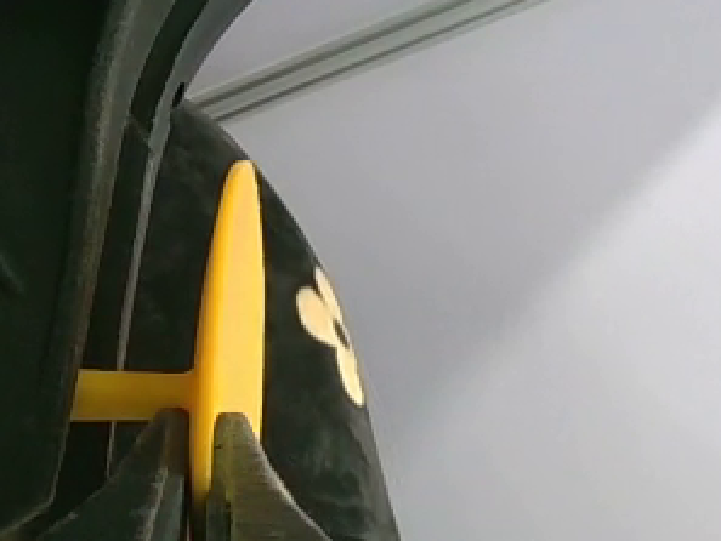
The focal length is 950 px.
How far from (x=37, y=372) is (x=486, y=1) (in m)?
0.892

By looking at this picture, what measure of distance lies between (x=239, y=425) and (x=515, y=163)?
804 mm

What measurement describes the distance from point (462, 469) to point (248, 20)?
47.6cm

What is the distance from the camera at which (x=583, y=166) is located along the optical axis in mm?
894

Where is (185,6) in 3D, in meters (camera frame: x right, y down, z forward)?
(-0.031, -0.047, 0.168)

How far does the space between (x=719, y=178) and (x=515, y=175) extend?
17.2 centimetres

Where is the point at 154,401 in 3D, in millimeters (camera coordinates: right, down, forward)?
(-33, 21, 149)

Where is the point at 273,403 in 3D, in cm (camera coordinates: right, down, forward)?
(-5.3, 8.0, 56.2)

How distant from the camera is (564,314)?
842 mm

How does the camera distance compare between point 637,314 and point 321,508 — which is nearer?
point 321,508

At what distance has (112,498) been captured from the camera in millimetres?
102

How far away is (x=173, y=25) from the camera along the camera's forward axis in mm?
168

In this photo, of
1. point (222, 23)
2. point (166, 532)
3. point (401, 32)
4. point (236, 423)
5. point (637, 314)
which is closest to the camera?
point (166, 532)

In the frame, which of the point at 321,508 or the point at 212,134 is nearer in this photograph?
the point at 321,508

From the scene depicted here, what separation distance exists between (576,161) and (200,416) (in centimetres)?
80.0

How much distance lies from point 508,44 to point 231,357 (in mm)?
862

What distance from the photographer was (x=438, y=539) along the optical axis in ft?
2.583

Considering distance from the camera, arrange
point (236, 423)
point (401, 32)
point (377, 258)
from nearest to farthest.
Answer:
point (236, 423) < point (377, 258) < point (401, 32)

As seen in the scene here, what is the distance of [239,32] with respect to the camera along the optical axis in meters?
0.950

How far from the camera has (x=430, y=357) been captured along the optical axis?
0.854 meters

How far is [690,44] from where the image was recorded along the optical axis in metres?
0.916

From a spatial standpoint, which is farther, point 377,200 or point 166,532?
point 377,200

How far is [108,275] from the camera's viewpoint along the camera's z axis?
0.157m
